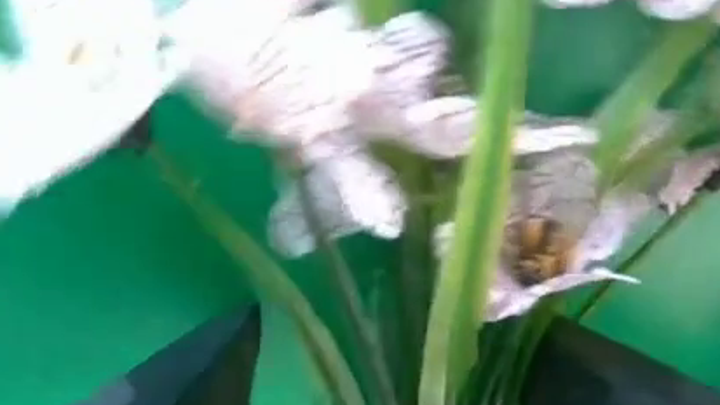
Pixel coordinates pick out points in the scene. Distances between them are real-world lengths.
- Quick check: how far is point 227,161 from point 251,147? A rough figure will do. Spell it out.
- five millimetres
- depth of point 27,7
A rough figure will do. Spell it out.
- seventy-two millimetres
- How do point 49,96 and point 227,161 compare, which is closer to the camera?
- point 49,96
- Point 6,84 is how far from point 27,7? A rough figure will do. Spell it out.
- ten millimetres
- Are the camera and point 251,147 separated by more than 60 millimetres? Write 1 for yes and 0 for no.
- 1
- What distance separates point 659,56 from the camera? A rough figure will do. Spell it out.
- eighty-eight millimetres
- i need the depth for point 6,84
A rough figure will do. Spell it out.
- seventy-three millimetres
- Please report the distance between the lens and point 63,79. A rough figure will do. Spell it out.
- seventy-two millimetres
